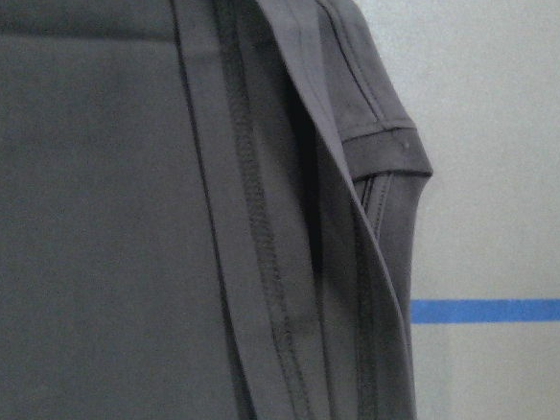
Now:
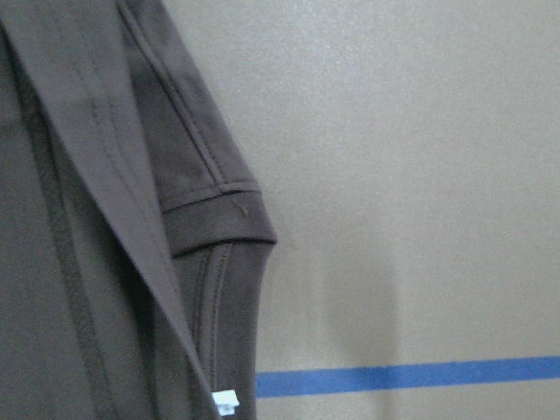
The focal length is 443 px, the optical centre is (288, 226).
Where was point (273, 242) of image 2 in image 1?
[429, 174]
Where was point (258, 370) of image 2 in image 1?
[410, 297]
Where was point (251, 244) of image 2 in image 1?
[409, 176]
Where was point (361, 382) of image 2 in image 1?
[502, 313]
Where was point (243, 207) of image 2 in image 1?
[402, 142]
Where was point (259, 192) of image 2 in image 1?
[416, 129]
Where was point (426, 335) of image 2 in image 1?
[558, 272]
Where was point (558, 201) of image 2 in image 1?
out of view
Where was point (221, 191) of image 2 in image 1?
[383, 127]
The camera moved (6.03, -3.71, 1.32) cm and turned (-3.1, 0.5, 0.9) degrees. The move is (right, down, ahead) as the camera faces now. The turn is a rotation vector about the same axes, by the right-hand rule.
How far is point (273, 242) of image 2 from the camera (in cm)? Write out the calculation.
Same point in image 1: (429, 174)
Lens distortion: small
Corrected for the turn = (429, 174) rotated by (3.1, -0.5, -0.9) degrees = (425, 148)
Parallax in x = 425 - 273 = 152 px
Pixels from centre = 425 - 288 = 137 px
Depth = (focal length * move right - pixels from centre * move ahead) / parallax = (443 * 6.03 - 137 * 1.32) / 152 = (2671.29 - 180.84) / 152 = 2490.45 / 152 = 16.4 cm
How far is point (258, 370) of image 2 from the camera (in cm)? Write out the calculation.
Same point in image 1: (410, 297)
Lens distortion: small
Corrected for the turn = (410, 297) rotated by (3.1, -0.5, -0.9) degrees = (406, 271)
Parallax in x = 406 - 258 = 148 px
Pixels from centre = 406 - 288 = 118 px
Depth = (focal length * move right - pixels from centre * move ahead) / parallax = (443 * 6.03 - 118 * 1.32) / 148 = (2671.29 - 155.76) / 148 = 2515.53 / 148 = 17.0 cm
